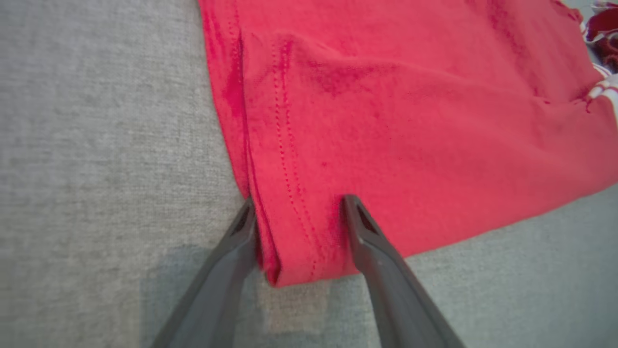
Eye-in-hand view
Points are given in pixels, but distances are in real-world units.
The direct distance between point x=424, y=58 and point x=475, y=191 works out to eight centimetres.
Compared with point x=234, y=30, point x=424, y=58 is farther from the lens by four centimetres.
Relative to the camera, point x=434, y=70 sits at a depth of thirteen centimetres.
